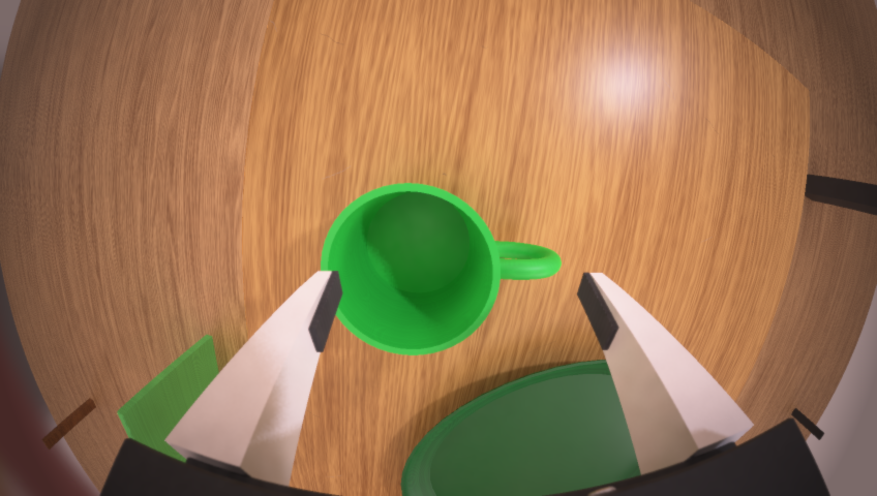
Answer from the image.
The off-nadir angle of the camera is 14 deg.
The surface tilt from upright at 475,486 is 90 deg.
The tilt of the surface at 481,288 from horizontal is 86 deg.
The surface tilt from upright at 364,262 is 5 deg.
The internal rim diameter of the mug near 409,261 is 7.2 cm.
